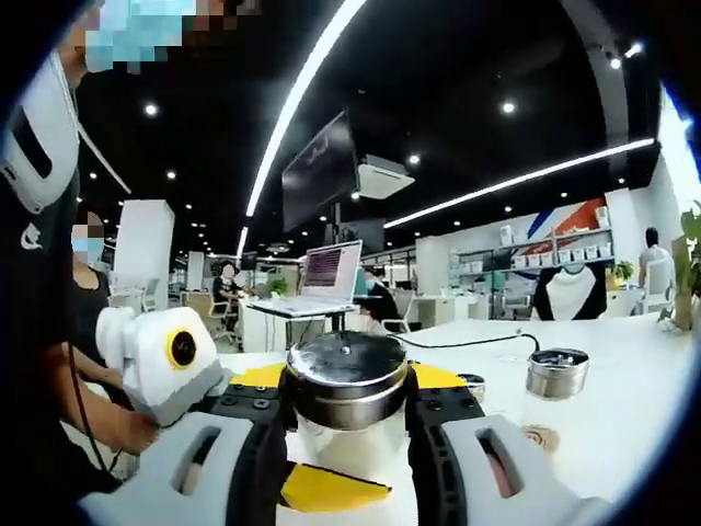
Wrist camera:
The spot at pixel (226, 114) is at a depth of 210.6cm.
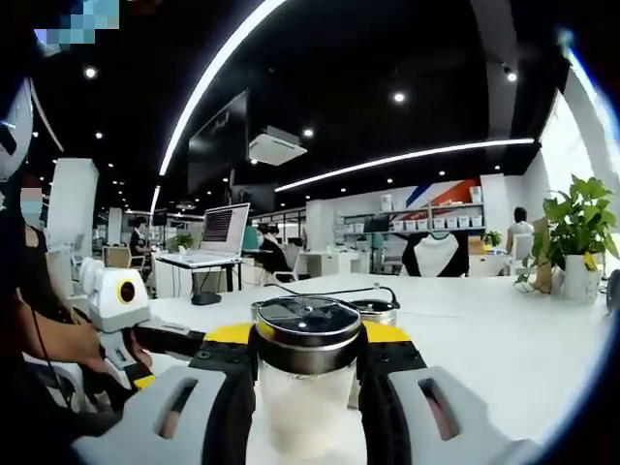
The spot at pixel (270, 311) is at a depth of 9.4cm.
